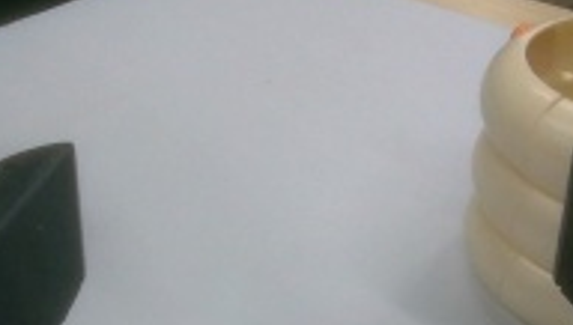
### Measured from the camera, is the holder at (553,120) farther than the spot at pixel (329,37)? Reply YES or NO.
NO

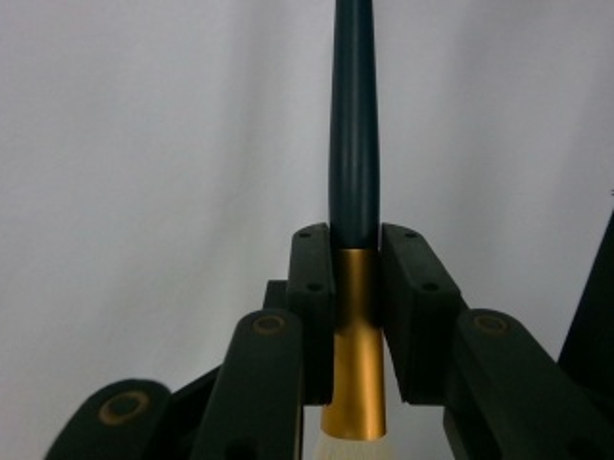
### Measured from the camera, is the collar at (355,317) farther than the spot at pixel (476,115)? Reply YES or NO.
NO

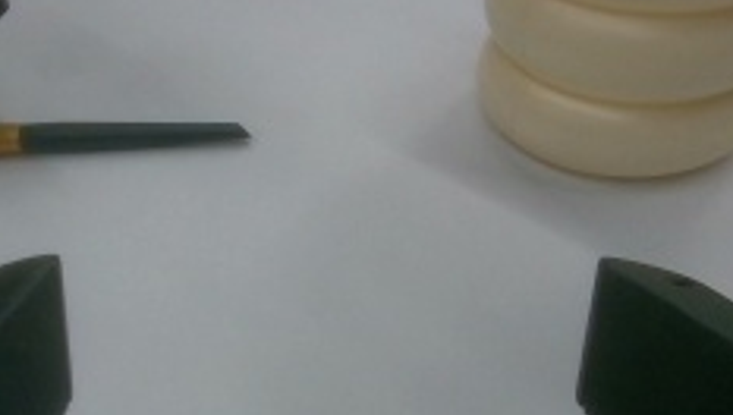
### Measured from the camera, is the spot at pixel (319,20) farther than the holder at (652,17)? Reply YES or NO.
YES

